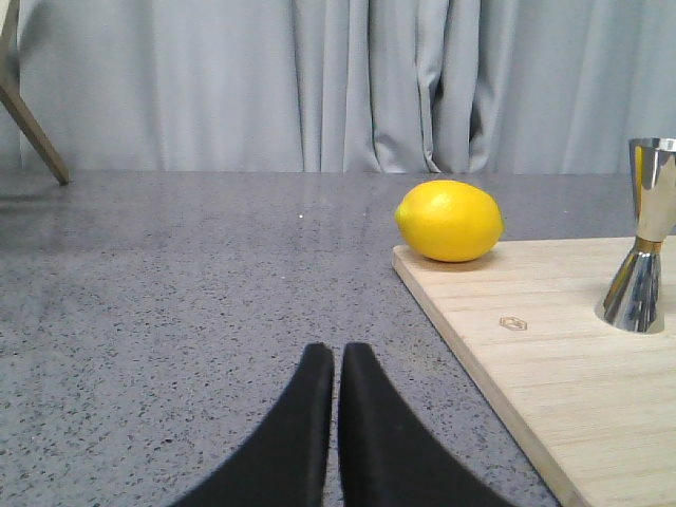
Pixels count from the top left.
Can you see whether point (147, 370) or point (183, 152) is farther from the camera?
Point (183, 152).

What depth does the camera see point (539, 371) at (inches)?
11.3 inches.

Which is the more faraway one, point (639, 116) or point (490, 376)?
Point (639, 116).

